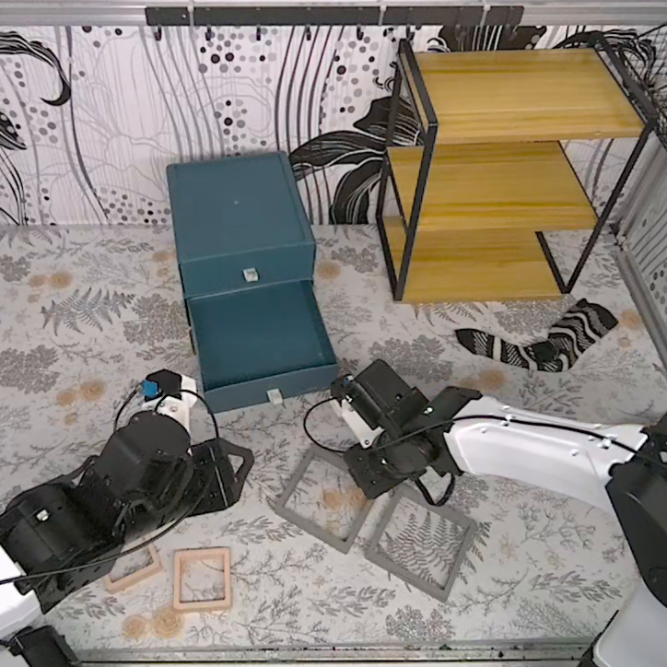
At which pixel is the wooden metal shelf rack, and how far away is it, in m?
(503, 171), 1.084 m
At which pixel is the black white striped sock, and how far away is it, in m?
(582, 321), 1.073 m
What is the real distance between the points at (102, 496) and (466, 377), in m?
0.66
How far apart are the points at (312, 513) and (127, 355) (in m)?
0.38
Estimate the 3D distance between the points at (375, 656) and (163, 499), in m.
0.40
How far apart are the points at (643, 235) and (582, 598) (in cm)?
69.8
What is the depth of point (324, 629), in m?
0.81
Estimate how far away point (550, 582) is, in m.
0.84
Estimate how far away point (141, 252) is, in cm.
120.7
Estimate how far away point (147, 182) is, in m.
1.20
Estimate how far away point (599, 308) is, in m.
1.09
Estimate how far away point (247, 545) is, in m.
0.87
